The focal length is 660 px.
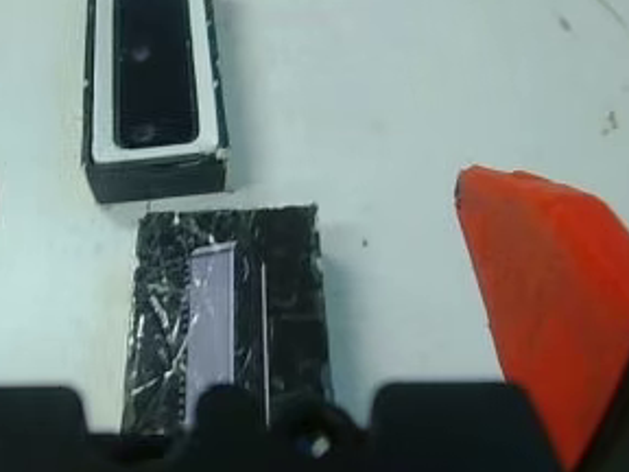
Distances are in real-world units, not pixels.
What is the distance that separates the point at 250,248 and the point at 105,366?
0.187ft

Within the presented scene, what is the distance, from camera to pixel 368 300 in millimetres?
201

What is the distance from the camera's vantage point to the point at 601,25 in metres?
0.260

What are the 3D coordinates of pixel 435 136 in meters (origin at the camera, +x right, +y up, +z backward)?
(0.041, 0.034, -0.233)

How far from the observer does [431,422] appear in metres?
0.057

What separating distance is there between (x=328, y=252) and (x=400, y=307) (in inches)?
1.10

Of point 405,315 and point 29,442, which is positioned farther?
point 405,315

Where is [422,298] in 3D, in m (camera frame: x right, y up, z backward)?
(0.032, -0.019, -0.201)

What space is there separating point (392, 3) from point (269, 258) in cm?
13.8

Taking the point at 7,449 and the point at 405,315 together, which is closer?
the point at 7,449

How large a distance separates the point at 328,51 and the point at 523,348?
7.07 inches

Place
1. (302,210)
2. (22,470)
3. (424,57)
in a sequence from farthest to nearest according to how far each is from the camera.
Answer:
1. (424,57)
2. (302,210)
3. (22,470)

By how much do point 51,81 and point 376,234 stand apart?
142 millimetres

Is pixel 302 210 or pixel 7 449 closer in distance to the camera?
pixel 7 449

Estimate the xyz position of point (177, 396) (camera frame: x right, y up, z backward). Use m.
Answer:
(-0.034, -0.040, -0.160)

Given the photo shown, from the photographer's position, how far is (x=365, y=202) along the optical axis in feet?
0.719

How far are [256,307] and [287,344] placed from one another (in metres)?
0.013

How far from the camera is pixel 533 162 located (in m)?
0.227

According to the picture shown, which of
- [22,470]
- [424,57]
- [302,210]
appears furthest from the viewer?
[424,57]

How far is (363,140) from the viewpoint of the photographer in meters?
0.232

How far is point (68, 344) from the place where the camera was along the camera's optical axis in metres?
0.193

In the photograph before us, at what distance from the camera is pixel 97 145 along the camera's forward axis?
0.204 m

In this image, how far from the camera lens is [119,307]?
0.199m
